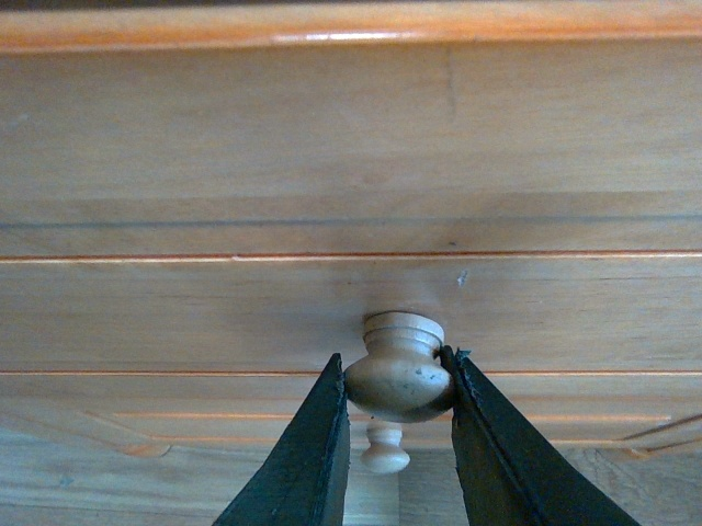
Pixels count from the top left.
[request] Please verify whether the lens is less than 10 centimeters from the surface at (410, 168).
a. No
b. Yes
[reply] b
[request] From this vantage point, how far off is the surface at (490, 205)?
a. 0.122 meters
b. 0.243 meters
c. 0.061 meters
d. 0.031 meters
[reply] c
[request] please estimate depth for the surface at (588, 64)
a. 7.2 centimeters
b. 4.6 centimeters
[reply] b
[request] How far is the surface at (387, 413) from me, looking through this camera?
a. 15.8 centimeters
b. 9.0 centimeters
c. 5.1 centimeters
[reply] b
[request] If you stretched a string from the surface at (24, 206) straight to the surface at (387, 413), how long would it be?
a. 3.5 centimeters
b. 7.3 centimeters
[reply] b
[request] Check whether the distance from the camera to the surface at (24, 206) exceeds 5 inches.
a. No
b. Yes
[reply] a
